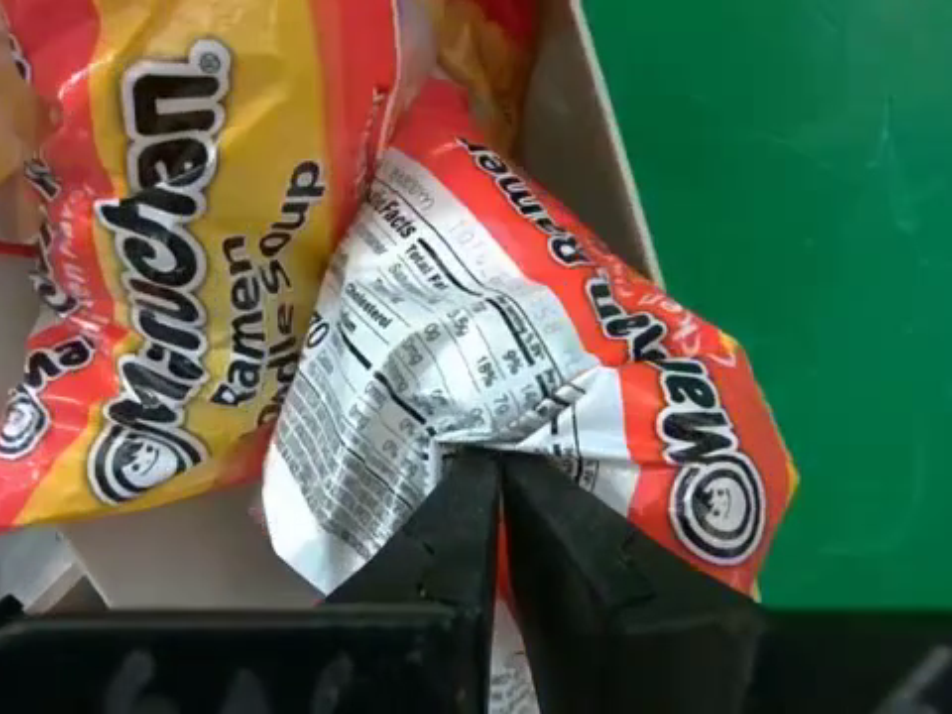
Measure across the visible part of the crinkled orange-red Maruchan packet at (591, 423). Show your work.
Actual span ~ 7.9 cm
Edge pixels: (317, 307), (784, 505)
Apparent span = sqrt((784 - 317)**2 + (505 - 307)**2) = 507 px
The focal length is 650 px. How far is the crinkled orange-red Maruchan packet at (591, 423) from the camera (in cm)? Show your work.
Depth = focal length * actual span / apparent span = 650 * 7.9 / 507 = 10.1 cm
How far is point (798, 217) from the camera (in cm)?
16.4
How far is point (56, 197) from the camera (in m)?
0.097
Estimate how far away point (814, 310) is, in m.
0.173
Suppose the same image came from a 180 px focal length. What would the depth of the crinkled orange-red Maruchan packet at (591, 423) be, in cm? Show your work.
Depth = focal length * actual span / apparent span = 180 * 7.9 / 507 = 2.8 cm
